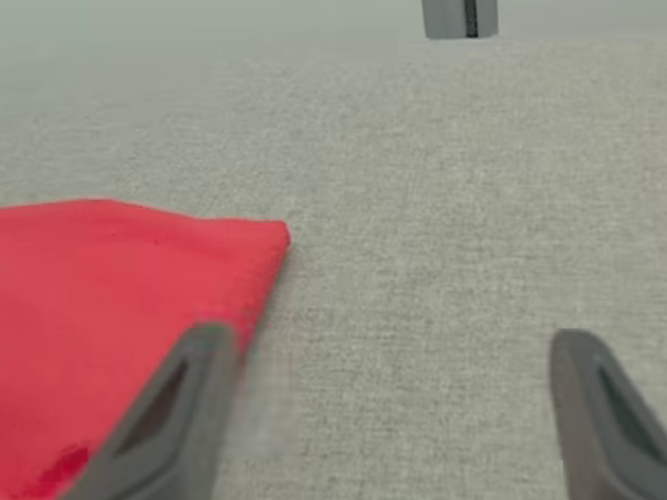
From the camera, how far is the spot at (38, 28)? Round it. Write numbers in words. Thirty-two inches
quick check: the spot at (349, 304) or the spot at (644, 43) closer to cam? The spot at (349, 304)
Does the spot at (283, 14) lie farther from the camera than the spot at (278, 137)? Yes
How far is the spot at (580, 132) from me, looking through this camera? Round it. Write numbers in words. Twelve inches
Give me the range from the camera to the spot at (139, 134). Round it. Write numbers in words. Fourteen inches
